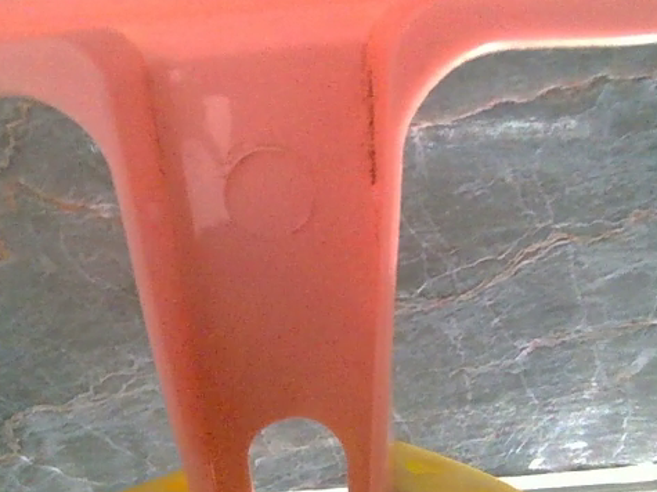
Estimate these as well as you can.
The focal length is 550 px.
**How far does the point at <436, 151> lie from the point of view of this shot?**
3.9 inches

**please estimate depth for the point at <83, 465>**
5.3 inches

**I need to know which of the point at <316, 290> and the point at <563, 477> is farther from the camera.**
the point at <563, 477>

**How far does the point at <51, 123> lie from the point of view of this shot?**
3.4 inches

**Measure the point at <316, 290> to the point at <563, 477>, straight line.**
5.5 inches

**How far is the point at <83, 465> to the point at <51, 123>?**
3.7 inches

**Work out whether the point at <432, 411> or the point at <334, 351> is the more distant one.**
the point at <432, 411>

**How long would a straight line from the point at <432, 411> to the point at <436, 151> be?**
2.9 inches

